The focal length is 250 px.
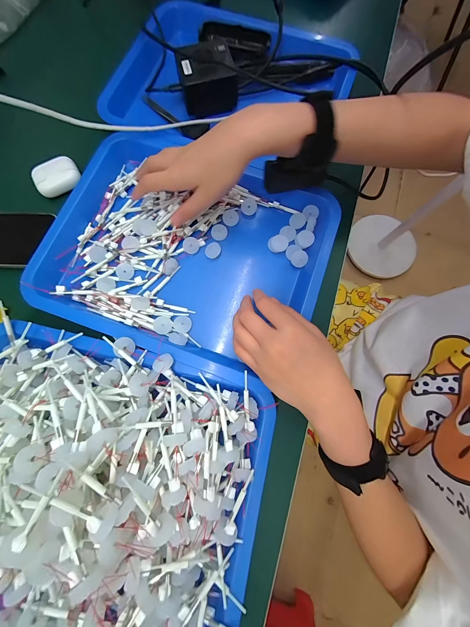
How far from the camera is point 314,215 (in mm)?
319

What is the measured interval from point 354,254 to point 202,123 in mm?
1045

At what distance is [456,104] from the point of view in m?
0.229

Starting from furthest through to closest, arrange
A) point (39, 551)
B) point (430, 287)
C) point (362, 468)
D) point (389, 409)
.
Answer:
point (430, 287) → point (389, 409) → point (362, 468) → point (39, 551)

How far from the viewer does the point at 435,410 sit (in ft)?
1.035

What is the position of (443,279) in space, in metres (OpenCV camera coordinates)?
(0.984, -0.169, 1.170)

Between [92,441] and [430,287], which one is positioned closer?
[92,441]

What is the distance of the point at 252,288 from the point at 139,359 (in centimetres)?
15.4

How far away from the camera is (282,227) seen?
12.99 inches

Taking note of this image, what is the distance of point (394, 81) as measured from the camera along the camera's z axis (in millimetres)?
1011

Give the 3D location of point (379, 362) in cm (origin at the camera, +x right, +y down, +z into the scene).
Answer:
(22.8, 7.5, 39.6)

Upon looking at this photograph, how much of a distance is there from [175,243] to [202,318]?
0.104 metres

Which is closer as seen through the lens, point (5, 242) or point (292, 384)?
point (292, 384)

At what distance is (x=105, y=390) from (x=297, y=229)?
0.961ft

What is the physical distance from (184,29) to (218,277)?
431 mm

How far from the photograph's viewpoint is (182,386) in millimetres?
260

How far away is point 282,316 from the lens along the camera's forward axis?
24.2cm

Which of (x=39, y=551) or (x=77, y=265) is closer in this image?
(x=39, y=551)

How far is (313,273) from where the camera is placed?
0.322 meters

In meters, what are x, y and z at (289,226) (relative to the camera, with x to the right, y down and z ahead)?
(0.072, -0.118, 0.328)

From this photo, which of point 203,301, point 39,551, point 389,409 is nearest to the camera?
point 39,551

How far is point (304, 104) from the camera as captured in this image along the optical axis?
0.215 metres

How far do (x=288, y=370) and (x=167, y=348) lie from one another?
0.130 m
